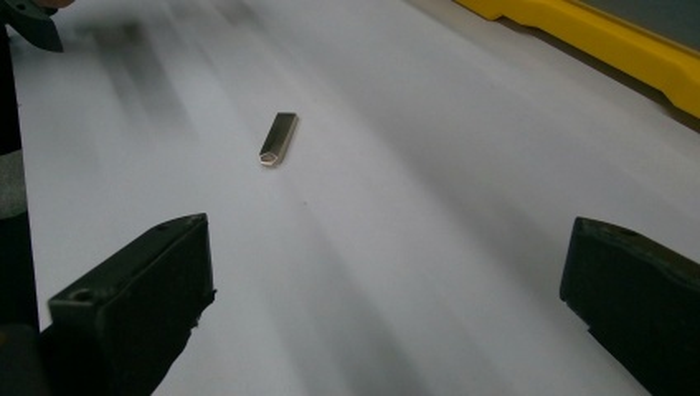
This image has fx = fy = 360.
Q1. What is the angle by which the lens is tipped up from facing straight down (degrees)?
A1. 35 deg

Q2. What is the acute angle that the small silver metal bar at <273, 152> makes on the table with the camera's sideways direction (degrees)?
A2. 76 deg

